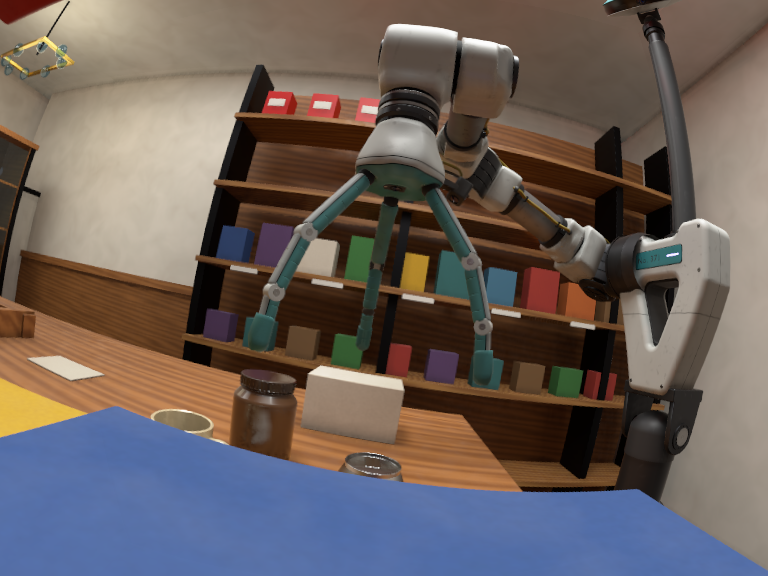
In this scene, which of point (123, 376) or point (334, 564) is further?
point (123, 376)

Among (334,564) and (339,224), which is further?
(339,224)

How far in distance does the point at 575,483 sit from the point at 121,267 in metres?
4.678

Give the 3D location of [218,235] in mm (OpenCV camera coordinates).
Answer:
(-1094, -347, 2309)

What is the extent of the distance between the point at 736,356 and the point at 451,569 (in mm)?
3007

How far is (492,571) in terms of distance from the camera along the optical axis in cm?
6.8

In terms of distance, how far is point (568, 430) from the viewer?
2368 millimetres

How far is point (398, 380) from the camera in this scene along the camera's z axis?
0.863 meters

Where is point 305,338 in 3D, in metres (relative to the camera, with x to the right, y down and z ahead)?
(-0.461, 0.296, 2.163)

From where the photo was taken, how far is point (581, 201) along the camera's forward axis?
263.2 cm

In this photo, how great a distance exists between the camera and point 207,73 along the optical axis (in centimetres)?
369.2

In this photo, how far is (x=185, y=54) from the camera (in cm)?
328.0

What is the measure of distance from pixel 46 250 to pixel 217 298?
3511 millimetres

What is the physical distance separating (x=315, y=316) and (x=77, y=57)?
4.690 meters

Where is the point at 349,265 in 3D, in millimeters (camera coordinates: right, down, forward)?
(-202, -132, 2197)

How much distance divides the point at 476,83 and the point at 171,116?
461.3cm

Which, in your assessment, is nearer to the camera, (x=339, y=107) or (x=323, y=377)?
(x=323, y=377)

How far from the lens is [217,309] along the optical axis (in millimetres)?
2472

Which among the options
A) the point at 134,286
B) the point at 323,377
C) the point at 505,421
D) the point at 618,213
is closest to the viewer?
the point at 323,377

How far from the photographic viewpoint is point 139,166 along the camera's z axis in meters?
3.600

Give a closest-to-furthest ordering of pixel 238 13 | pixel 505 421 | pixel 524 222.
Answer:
pixel 524 222 → pixel 505 421 → pixel 238 13

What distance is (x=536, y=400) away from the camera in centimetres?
204.0

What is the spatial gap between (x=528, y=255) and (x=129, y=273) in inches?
155.73
